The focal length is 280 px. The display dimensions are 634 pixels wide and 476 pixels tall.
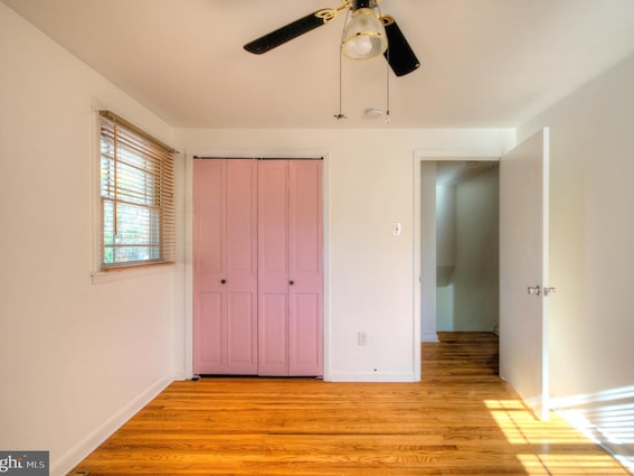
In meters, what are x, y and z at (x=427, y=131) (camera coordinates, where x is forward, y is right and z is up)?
(2.60, 1.05, 1.00)

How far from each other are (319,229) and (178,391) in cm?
187

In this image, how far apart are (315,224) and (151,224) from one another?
55.2 inches

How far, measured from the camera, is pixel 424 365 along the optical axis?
2.86 m

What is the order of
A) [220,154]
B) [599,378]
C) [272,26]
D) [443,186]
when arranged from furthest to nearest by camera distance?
[443,186]
[220,154]
[599,378]
[272,26]

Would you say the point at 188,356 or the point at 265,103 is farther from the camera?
the point at 188,356

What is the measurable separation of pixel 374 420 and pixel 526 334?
1.33m

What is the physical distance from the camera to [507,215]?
239 centimetres

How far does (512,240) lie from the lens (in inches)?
90.0

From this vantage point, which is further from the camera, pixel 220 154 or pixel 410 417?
pixel 220 154

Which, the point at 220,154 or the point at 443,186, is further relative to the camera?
the point at 443,186

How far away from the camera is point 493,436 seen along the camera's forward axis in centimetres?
180

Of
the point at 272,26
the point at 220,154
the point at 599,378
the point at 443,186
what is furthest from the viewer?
the point at 443,186

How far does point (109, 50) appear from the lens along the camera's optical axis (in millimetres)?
1635

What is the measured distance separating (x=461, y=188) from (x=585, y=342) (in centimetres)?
285

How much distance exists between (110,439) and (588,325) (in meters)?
3.23

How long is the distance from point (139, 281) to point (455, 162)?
3487 mm

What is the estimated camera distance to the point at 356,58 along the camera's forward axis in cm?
108

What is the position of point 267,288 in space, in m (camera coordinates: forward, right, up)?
(2.67, -0.45, -0.47)

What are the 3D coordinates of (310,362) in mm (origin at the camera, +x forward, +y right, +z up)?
(2629, -53, -1163)

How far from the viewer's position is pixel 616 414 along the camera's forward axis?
1562 millimetres

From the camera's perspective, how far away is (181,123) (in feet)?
8.66

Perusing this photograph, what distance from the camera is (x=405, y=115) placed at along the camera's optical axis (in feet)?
7.67
